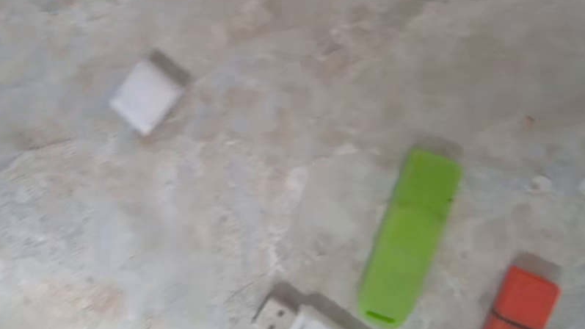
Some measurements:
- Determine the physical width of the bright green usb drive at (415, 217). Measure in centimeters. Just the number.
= 2.0
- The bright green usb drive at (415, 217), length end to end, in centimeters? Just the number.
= 6.0
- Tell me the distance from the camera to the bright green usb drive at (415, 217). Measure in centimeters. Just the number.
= 17.0
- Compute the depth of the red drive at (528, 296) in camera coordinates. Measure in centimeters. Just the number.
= 17.2
